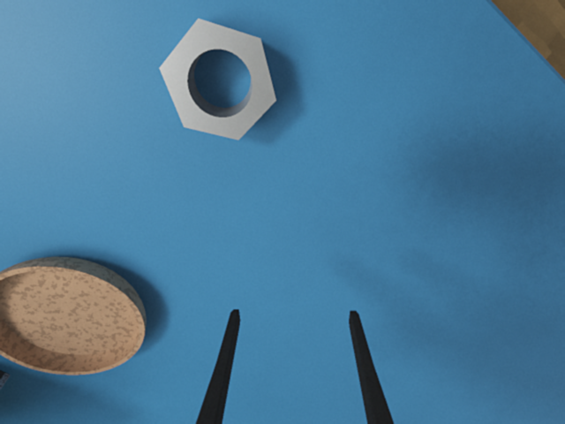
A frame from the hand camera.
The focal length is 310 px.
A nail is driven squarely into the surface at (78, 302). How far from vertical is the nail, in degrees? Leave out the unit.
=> 0
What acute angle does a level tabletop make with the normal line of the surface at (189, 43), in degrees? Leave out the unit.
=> 90
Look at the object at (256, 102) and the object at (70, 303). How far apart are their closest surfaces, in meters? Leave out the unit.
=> 0.080
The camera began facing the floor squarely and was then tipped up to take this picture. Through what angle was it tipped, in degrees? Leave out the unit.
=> 30
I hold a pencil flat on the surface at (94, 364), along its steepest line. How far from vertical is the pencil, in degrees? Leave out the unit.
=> 8
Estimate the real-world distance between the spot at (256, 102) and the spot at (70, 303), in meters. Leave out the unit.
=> 0.134
